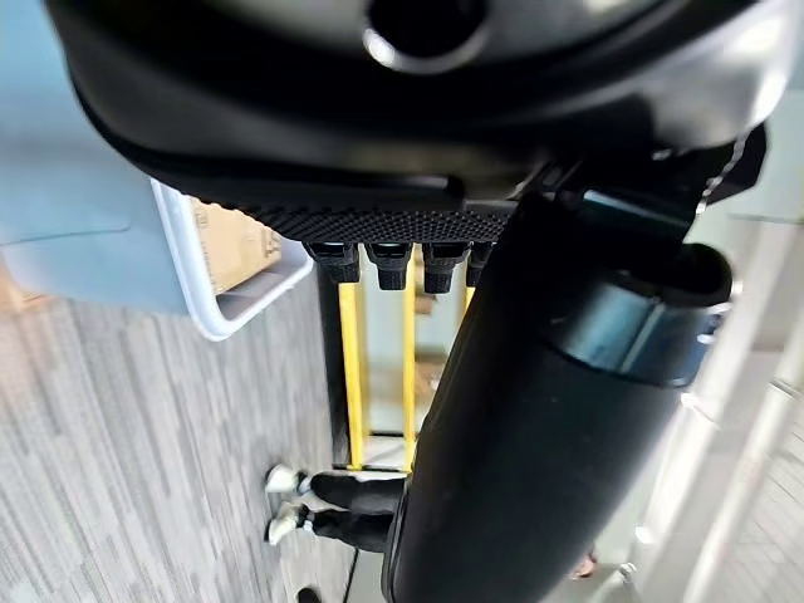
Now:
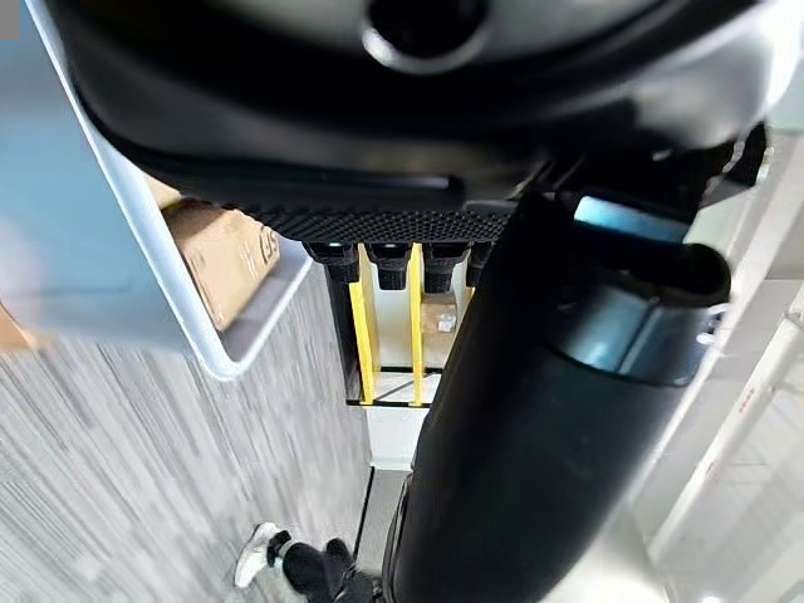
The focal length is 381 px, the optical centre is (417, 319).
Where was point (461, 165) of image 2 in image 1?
on the gripper
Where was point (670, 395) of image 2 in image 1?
on the gripper
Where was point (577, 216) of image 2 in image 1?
moved
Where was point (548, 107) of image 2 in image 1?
on the gripper
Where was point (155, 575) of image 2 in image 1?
out of view
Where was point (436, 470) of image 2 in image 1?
on the gripper
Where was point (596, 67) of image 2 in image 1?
on the gripper
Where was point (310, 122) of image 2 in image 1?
on the gripper
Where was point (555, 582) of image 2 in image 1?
on the gripper
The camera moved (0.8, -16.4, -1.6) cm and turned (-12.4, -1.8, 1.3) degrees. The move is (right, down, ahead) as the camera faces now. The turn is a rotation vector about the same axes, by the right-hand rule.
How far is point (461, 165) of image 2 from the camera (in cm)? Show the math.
In image 1: it moves with the camera, so can't triangulate
Depth ≈ 5.9 cm
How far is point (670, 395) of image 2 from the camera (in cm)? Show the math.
In image 1: it moves with the camera, so can't triangulate
Depth ≈ 7.0 cm
